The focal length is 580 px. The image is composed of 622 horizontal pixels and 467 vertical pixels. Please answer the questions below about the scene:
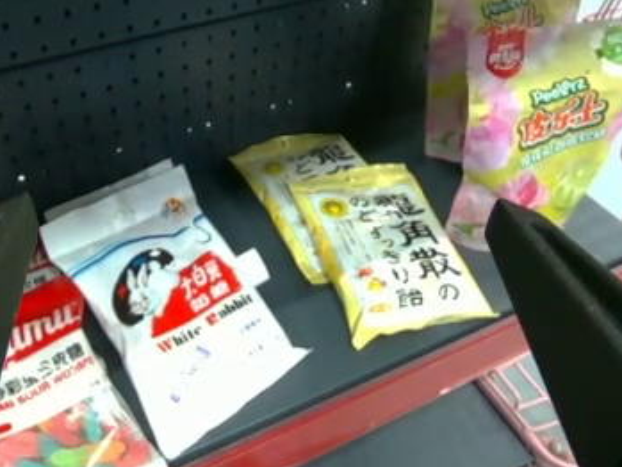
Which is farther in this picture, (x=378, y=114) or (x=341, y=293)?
(x=378, y=114)

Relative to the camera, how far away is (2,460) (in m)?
0.37

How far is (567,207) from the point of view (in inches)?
23.03

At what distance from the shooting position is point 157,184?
505 mm

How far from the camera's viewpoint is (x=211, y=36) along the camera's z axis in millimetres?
527

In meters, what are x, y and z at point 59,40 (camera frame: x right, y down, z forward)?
(-0.204, -0.158, 0.451)

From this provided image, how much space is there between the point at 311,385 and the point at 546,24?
446mm

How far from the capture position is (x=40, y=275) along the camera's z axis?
46.1cm

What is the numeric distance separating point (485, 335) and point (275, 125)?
0.30 m

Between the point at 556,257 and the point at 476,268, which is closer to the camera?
the point at 556,257

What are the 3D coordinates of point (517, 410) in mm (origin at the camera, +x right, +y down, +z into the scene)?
(303, 266, 918)

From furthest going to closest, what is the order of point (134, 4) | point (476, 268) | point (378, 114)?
1. point (378, 114)
2. point (476, 268)
3. point (134, 4)

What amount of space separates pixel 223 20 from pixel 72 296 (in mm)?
280

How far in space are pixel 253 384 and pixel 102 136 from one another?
269 millimetres

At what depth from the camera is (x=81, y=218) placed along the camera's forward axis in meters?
0.47

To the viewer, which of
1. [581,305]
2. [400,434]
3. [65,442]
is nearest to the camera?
[581,305]

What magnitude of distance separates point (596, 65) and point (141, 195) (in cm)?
39.3

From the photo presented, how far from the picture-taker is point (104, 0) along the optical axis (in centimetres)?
45.3

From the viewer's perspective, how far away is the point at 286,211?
0.57 metres

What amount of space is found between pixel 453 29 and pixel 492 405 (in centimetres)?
57.4

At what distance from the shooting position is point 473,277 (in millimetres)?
564

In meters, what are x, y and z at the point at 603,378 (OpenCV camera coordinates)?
(0.044, 0.022, 0.096)
